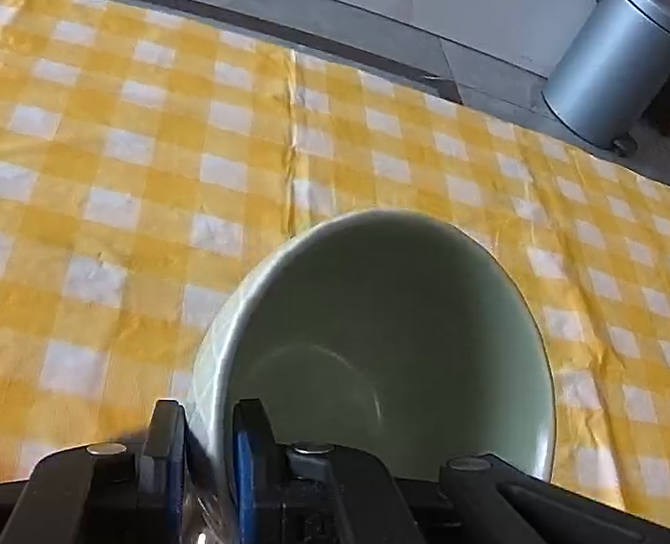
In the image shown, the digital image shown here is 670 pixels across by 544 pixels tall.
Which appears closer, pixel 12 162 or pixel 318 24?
pixel 12 162

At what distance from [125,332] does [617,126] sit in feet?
4.988

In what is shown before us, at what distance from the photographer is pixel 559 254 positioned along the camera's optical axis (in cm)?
54.0

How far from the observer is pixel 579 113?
5.246 feet

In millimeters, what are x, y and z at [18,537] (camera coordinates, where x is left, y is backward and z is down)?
(35, -72, 31)

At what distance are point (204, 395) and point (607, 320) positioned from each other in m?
0.447

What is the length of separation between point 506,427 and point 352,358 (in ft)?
0.148

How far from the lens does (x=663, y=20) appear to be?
1.392 meters

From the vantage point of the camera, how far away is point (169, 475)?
0.106 metres

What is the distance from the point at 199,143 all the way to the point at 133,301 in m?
0.139

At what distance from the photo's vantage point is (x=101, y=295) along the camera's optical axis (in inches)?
13.71

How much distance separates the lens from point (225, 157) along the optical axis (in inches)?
17.81

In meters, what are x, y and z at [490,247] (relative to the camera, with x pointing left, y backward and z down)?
(-0.113, -0.510, -0.017)

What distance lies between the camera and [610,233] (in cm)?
59.9

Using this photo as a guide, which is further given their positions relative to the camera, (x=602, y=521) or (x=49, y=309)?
(x=49, y=309)

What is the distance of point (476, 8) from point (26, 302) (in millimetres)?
1493

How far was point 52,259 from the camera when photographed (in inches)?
13.67

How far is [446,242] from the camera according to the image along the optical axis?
0.169m

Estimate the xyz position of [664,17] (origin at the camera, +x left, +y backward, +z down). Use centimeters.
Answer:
(-74.3, -139.0, -53.8)

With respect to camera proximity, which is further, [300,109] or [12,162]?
[300,109]

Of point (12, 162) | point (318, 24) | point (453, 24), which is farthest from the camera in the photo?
point (453, 24)

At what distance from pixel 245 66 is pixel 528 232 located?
25.0 cm

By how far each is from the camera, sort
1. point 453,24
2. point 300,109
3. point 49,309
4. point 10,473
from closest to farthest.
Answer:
point 10,473 → point 49,309 → point 300,109 → point 453,24
